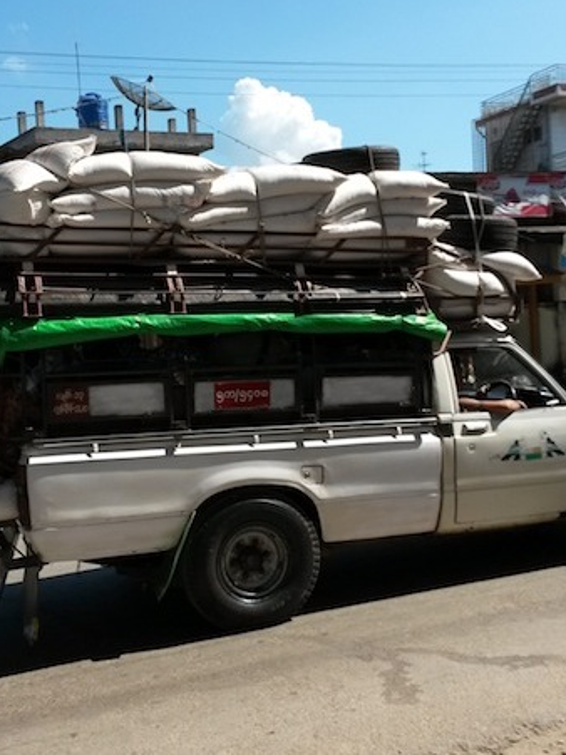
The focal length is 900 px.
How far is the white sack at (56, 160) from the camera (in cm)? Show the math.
Edges: (25, 158), (96, 143)
Physical span ≈ 38.6 cm
Apparent span = √((96 − 25)² + (158 − 143)²) = 73 px
Depth = focal length × physical span ÷ apparent span = 900 × 38.6 ÷ 73 = 475.9 cm
